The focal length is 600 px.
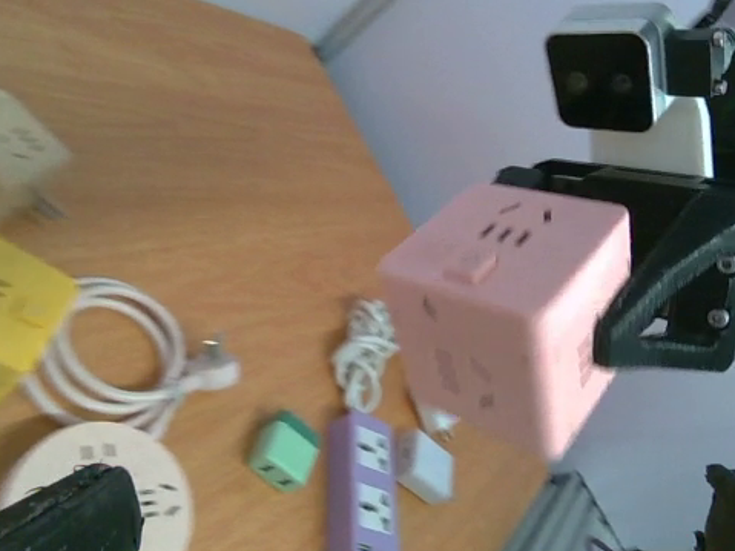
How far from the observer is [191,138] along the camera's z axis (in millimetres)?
580

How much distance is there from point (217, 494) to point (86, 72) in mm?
364

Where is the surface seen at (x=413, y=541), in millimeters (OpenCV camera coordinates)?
(41, 234, 521)

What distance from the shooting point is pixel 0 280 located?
11.36 inches

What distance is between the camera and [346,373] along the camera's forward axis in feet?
1.82

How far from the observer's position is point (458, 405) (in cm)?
19.3

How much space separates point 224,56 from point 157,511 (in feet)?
1.72

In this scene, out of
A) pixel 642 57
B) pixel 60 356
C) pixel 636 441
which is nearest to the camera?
pixel 642 57

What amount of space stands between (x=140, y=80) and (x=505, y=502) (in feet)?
1.87

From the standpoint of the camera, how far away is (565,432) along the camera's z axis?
0.18m

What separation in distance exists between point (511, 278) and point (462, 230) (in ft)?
0.10

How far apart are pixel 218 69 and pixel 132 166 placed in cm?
21.8

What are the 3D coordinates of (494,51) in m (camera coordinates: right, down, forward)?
(0.170, -0.298, 0.792)

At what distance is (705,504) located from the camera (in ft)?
2.41

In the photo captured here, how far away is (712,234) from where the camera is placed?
0.19 m

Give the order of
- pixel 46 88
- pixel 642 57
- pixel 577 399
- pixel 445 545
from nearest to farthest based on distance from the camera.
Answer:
pixel 577 399
pixel 642 57
pixel 46 88
pixel 445 545

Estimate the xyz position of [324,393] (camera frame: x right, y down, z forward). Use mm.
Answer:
(-37, 105, 534)

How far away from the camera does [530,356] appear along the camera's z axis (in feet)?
0.52

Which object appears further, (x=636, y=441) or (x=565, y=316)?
(x=636, y=441)

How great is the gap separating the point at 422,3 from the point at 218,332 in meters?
0.59

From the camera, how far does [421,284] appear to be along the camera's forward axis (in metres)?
0.17

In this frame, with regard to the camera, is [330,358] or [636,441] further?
[636,441]

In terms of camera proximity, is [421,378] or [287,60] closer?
[421,378]
